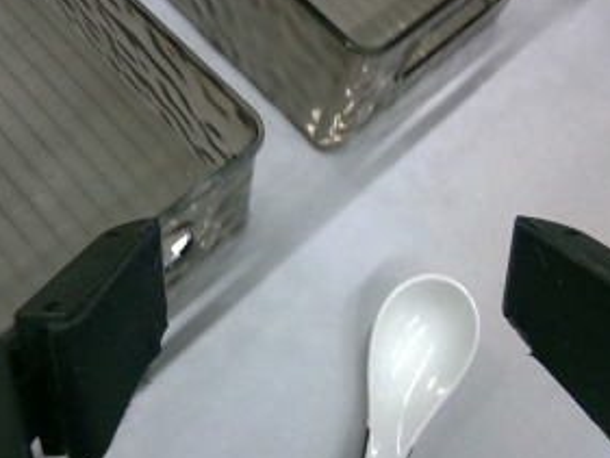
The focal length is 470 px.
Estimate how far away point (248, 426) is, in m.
0.19
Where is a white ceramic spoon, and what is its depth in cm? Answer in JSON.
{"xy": [415, 359], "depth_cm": 20.1}
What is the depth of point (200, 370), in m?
0.19
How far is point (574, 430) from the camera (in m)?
0.20
